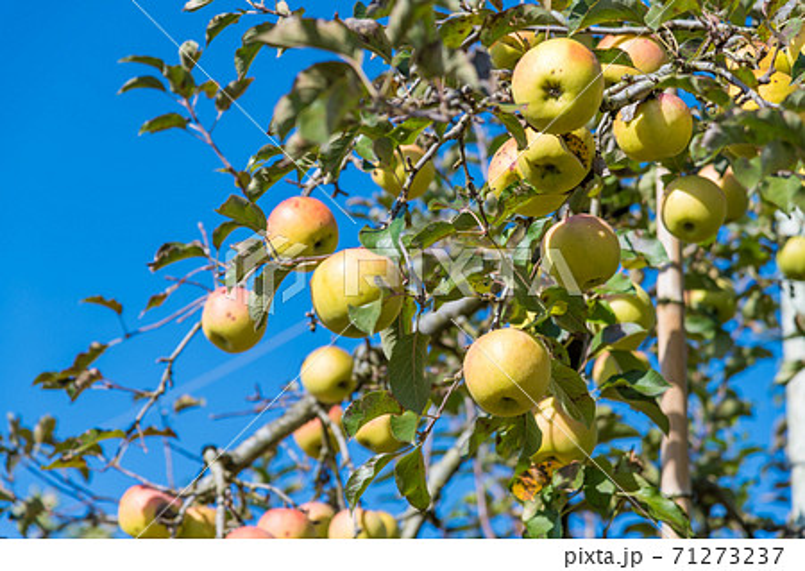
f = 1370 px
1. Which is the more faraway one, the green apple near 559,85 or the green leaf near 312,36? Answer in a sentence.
The green apple is further.
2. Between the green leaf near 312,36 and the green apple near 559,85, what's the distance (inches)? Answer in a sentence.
It's about 10.4 inches.
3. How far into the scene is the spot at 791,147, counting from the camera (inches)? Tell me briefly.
Roughly 42.0 inches.
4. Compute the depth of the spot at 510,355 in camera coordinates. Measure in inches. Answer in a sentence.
The spot at 510,355 sits about 47.5 inches away.
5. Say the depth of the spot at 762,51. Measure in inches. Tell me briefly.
Depth: 50.3 inches.
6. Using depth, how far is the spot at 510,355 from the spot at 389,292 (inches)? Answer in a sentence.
I'd say 4.7 inches.
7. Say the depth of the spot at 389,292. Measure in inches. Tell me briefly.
47.3 inches from the camera.
